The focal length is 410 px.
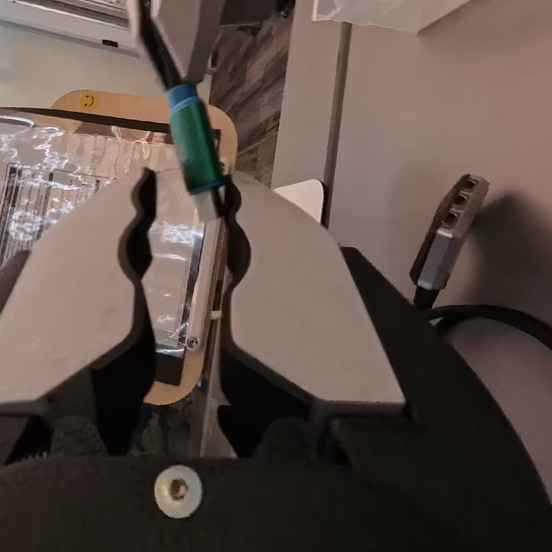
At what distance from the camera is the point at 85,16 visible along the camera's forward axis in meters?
3.827

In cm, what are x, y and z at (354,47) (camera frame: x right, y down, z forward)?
(8.9, -27.5, 47.8)

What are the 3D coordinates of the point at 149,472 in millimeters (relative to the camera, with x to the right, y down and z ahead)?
(-17, 24, 55)

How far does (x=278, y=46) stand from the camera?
100.01 inches

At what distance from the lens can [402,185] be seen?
0.396 m

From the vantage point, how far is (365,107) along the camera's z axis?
1.483 feet

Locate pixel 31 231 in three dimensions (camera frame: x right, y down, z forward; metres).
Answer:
(-0.284, -0.052, 0.428)

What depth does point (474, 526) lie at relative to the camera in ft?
0.205

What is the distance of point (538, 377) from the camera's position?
0.289 meters

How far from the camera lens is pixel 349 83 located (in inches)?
18.97

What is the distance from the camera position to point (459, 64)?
0.346 metres

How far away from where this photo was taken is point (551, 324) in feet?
0.931
